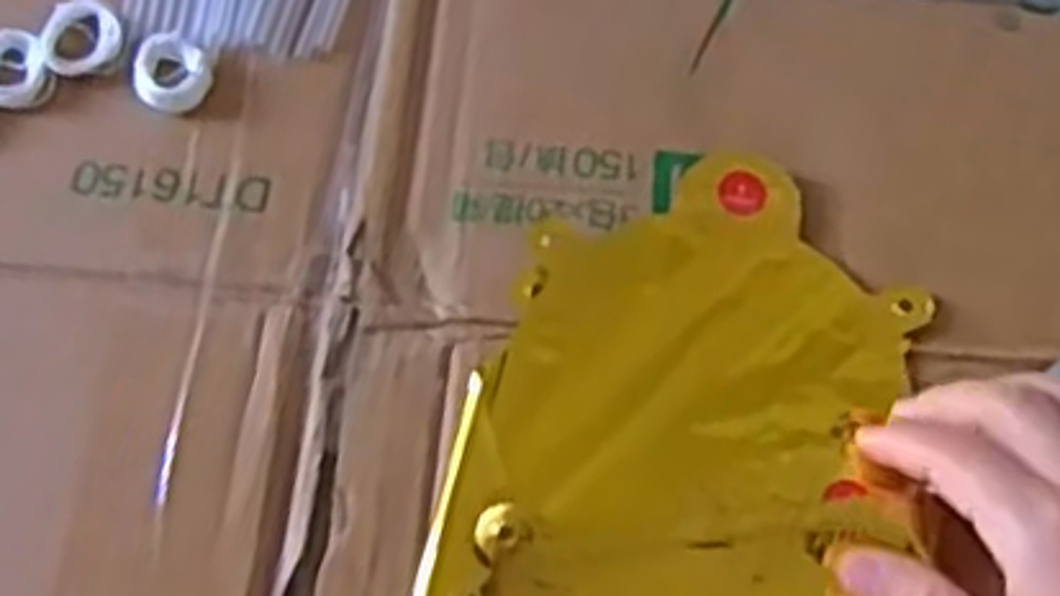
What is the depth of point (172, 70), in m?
0.493
